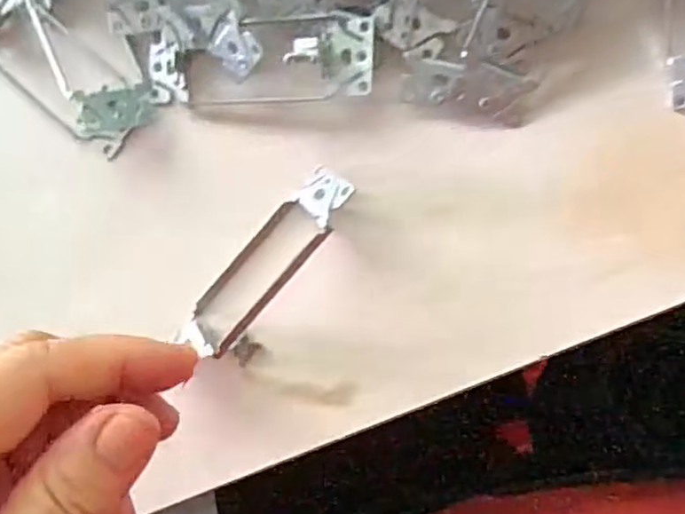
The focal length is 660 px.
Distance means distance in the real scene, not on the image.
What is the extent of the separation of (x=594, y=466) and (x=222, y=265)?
23.5cm

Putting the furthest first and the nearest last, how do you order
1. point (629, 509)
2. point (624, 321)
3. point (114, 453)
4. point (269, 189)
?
1. point (629, 509)
2. point (269, 189)
3. point (624, 321)
4. point (114, 453)

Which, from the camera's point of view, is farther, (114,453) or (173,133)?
(173,133)

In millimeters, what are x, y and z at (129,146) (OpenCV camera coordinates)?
(-98, -51, 302)

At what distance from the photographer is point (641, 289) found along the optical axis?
0.856 feet

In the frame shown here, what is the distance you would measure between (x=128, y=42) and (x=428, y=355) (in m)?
0.196

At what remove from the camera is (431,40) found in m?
0.275

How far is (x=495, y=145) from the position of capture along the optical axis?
0.275 m

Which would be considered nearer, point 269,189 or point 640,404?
point 269,189

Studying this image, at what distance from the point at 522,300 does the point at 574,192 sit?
0.163 feet

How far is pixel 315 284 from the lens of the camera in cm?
28.0

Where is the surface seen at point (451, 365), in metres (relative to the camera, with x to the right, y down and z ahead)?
(0.045, 0.045, 0.273)

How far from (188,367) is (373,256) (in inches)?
3.90

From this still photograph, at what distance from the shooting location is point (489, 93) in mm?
272

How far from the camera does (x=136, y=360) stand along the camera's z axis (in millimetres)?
195

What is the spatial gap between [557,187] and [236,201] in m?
0.138

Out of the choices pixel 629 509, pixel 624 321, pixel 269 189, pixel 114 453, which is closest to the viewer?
pixel 114 453

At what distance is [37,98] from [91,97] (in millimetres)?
47

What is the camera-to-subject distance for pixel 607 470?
36.1 centimetres

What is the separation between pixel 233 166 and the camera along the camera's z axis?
295 millimetres

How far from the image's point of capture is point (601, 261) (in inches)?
10.45

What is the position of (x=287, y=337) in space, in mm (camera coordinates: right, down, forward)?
(-24, 35, 284)

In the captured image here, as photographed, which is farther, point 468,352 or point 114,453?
point 468,352
